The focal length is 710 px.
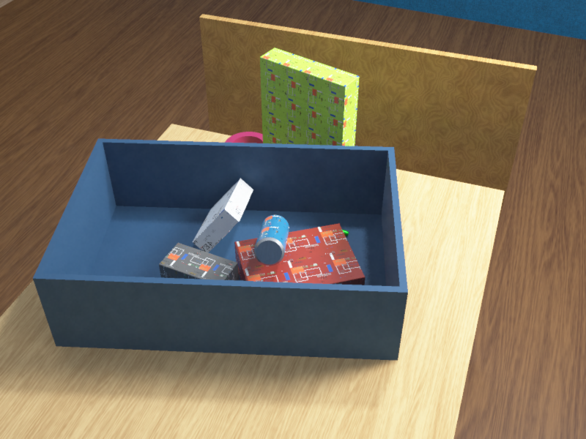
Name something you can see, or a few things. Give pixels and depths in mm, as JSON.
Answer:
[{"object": "can", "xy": [272, 240], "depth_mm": 1217}, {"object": "box", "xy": [306, 101], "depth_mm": 1447}]

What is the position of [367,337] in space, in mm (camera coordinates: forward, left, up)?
(1184, -125, -199)

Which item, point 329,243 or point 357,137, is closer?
point 329,243

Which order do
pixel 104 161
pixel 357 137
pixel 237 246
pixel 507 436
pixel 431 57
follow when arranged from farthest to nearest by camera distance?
pixel 507 436 > pixel 357 137 > pixel 431 57 > pixel 104 161 > pixel 237 246

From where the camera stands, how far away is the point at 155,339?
1216mm

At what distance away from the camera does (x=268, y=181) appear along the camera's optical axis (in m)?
1.469

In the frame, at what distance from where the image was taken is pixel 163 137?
5.712 ft

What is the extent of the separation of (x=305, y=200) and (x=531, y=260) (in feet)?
4.813

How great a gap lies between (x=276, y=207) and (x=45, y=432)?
2.122 ft

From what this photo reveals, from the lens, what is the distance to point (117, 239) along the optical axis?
4.766ft

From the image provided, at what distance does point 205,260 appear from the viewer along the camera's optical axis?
1299 millimetres

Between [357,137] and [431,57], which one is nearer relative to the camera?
[431,57]

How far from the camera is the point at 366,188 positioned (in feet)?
4.816

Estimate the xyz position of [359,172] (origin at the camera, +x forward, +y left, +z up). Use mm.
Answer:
(1442, -135, 97)

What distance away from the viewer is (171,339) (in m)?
1.214

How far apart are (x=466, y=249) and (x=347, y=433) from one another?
0.503 meters

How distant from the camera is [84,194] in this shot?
1330mm

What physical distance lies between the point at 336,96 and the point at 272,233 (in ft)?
1.088
